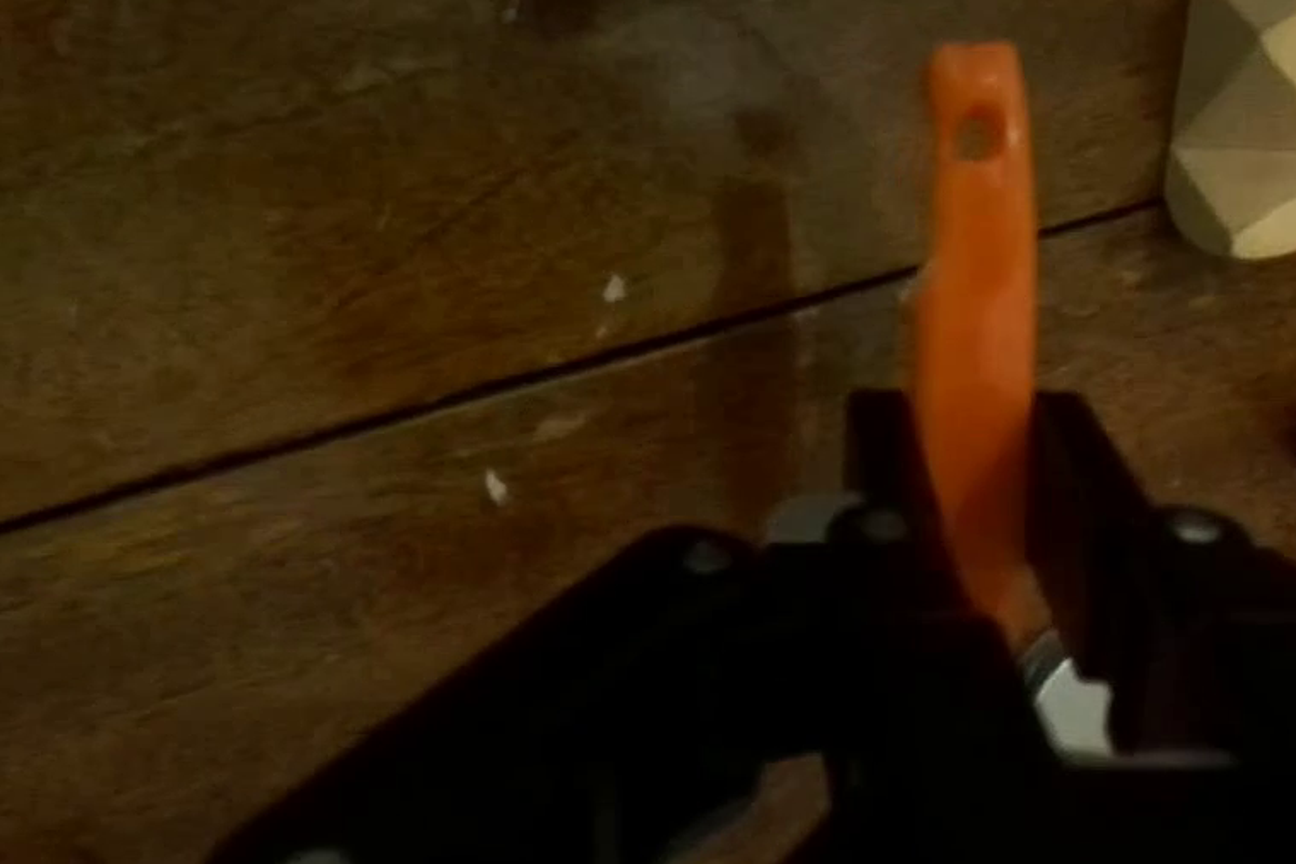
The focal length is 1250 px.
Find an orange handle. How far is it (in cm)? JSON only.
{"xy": [977, 275], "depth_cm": 15.5}
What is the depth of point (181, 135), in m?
0.201
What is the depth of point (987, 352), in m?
0.155
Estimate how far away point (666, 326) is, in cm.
22.0
